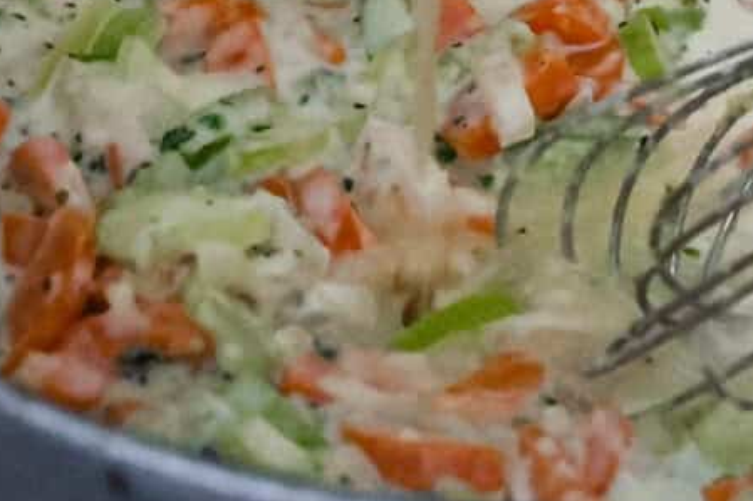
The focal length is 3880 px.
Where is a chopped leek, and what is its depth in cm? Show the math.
Location: (456, 319)
Opposite edges: (389, 346), (515, 299)
Apparent span = sqrt((515 - 389)**2 + (346 - 299)**2) = 134 px
Actual span ~ 1.7 cm
Distance = focal length * actual span / apparent span = 3880 * 1.7 / 134 = 49.2 cm
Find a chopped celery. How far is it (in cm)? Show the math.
Location: (185, 225)
Opposite edges: (96, 232), (280, 211)
Apparent span = sqrt((280 - 96)**2 + (232 - 211)**2) = 185 px
Actual span ~ 2.5 cm
Distance = focal length * actual span / apparent span = 3880 * 2.5 / 185 = 52.4 cm
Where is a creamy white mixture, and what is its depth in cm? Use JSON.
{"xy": [374, 267], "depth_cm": 51.5}
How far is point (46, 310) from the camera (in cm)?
50.9
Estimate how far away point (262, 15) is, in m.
0.565
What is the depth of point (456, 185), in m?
0.534
